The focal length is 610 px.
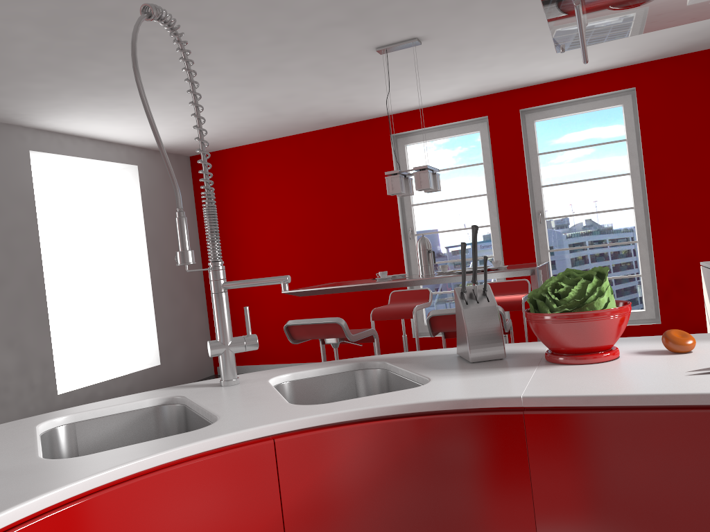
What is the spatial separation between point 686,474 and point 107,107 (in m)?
4.93

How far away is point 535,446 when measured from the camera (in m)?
1.10

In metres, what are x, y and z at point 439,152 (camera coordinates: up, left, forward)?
(1.15, -0.86, 6.24)

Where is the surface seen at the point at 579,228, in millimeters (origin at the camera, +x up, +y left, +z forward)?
(348, -2111, 5768)

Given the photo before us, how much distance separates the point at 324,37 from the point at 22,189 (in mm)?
2966

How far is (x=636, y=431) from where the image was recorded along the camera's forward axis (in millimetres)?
1036

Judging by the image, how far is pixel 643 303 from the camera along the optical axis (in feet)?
18.3

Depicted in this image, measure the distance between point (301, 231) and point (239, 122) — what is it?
4.65ft

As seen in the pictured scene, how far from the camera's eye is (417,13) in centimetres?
372

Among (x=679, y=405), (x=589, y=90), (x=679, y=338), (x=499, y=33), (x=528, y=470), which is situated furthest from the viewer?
(x=589, y=90)

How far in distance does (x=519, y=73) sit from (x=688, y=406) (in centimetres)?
476

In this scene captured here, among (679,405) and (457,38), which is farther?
(457,38)

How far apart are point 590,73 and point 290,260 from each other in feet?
11.6

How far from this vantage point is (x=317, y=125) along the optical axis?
6409mm

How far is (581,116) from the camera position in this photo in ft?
18.7

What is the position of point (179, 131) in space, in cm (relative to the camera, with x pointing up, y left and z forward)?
(131, 171, 602)

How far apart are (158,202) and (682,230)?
17.0 feet

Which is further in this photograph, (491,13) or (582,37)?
(491,13)

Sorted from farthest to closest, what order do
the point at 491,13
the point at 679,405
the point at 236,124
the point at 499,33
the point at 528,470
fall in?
the point at 236,124 > the point at 499,33 > the point at 491,13 > the point at 528,470 > the point at 679,405

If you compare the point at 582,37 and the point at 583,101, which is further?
the point at 583,101

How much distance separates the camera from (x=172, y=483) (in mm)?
1010

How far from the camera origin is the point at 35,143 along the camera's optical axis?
5296 millimetres

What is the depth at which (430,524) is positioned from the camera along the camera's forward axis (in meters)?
1.15
